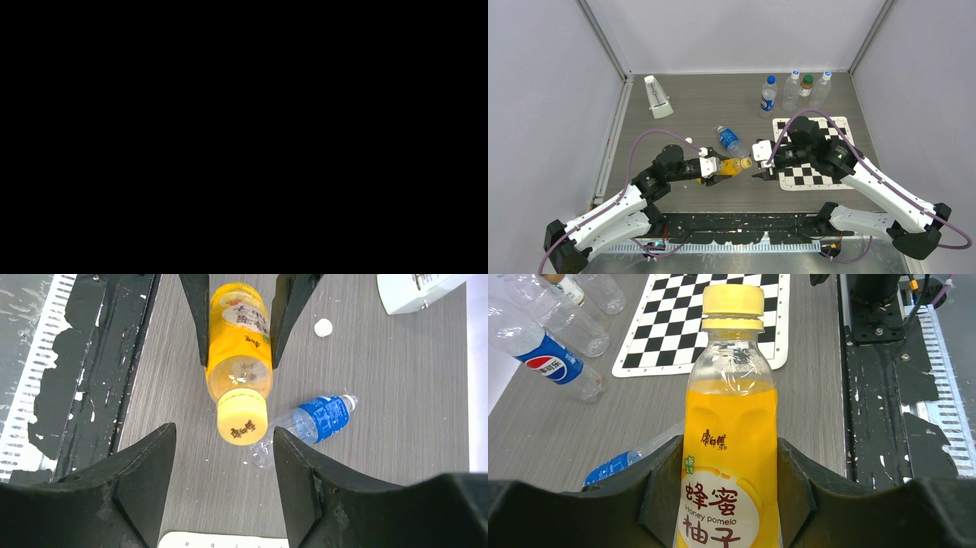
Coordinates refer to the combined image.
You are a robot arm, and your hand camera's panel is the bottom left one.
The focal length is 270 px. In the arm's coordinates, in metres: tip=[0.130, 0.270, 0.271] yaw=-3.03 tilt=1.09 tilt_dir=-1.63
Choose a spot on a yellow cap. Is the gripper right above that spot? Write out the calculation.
Yellow cap: pixel (242, 415)
Spot straight below the gripper: (220, 432)
Gap right in the picture: about 0.011 m
Gap up in the picture: about 0.008 m
Picture right, in the arm's axes = (cos(yaw), sin(yaw)) = (cos(-3.03), sin(-3.03)) = (-0.994, -0.111)
Picture up, in the arm's axes = (-sin(yaw), cos(yaw)) = (0.111, -0.994)
Move = gap right * picture right + gap up * picture up = 0.011 * (-0.994, -0.111) + 0.008 * (0.111, -0.994) = (-0.010, -0.009) m
New position = tip + move = (0.130, 0.270) + (-0.010, -0.009) = (0.120, 0.261) m
Distance to move = sqrt((-0.010)^2 + (-0.009)^2) = 0.013 m
Lined up (within 0.02 m)? 0.013 < 0.02, so yes
